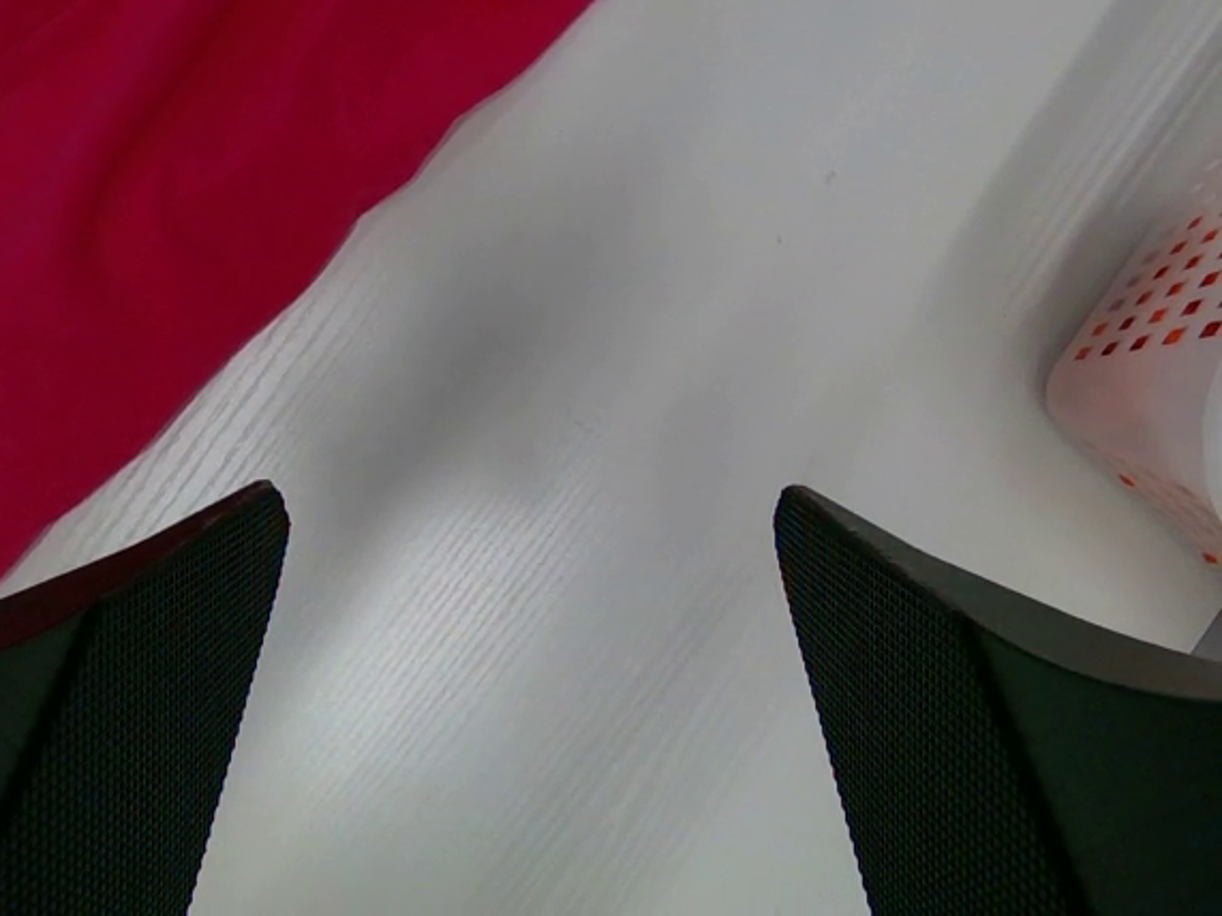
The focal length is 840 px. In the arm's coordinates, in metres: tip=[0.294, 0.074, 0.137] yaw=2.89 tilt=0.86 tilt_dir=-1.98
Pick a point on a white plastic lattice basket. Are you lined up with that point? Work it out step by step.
White plastic lattice basket: pixel (1133, 382)
Going straight down, the gripper lands at: (465, 445)
Gap right in the image ≈ 0.195 m
Gap up in the image ≈ 0.021 m
Image right, in the arm's axes = (cos(yaw), sin(yaw)) = (cos(2.89), sin(2.89)) = (-0.969, 0.249)
Image up, in the arm's axes = (-sin(yaw), cos(yaw)) = (-0.249, -0.969)
Move = gap right · image right + gap up · image up = 0.195 · (-0.969, 0.249) + 0.021 · (-0.249, -0.969) = (-0.194, 0.028) m
New position = tip + move = (0.294, 0.074) + (-0.194, 0.028) = (0.100, 0.102) m
Length of the move = √((-0.194)² + 0.028²) = 0.196 m
Lined up (within 0.02 m)? 0.196 ≥ 0.02, so no
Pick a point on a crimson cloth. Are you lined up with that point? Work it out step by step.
Crimson cloth: pixel (135, 101)
Going straight down, the gripper lands at: (465, 445)
Gap right in the image ≈ -0.095 m
Gap up in the image ≈ 0.099 m
Image right, in the arm's axes = (cos(yaw), sin(yaw)) = (cos(2.89), sin(2.89)) = (-0.969, 0.249)
Image up, in the arm's axes = (-sin(yaw), cos(yaw)) = (-0.249, -0.969)
Move = gap right · image right + gap up · image up = -0.095 · (-0.969, 0.249) + 0.099 · (-0.249, -0.969) = (0.067, -0.120) m
New position = tip + move = (0.294, 0.074) + (0.067, -0.120) = (0.361, -0.046) m
Length of the move = √(0.067² + (-0.120)²) = 0.137 m
Lined up (within 0.02 m)? 0.137 ≥ 0.02, so no
